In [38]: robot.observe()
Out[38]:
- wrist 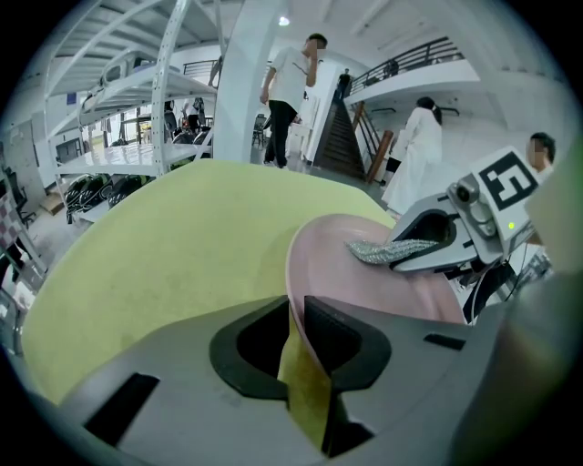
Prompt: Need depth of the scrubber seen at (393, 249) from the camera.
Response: 5.4 inches

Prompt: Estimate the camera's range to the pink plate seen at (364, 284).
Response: 5.9 inches

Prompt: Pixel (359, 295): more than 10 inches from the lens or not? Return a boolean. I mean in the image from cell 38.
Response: false

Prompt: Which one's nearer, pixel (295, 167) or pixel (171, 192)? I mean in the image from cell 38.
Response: pixel (171, 192)

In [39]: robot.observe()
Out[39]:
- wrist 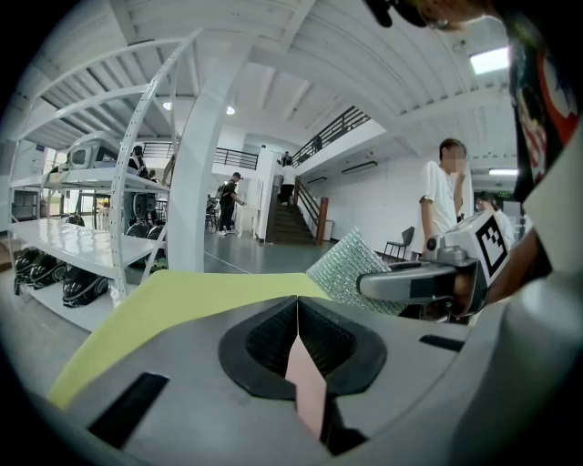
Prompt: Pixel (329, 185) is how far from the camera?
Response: 182.6 inches

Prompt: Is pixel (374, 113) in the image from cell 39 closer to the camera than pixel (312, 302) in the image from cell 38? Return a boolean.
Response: false

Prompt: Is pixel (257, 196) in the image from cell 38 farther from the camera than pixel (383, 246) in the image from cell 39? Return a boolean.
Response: false

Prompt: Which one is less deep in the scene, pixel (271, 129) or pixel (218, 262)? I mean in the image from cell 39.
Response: pixel (218, 262)

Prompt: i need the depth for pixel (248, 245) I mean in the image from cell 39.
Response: 100.1 inches

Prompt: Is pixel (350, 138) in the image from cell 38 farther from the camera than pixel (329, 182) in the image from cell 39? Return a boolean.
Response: false

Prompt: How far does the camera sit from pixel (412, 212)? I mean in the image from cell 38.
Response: 6.1 inches

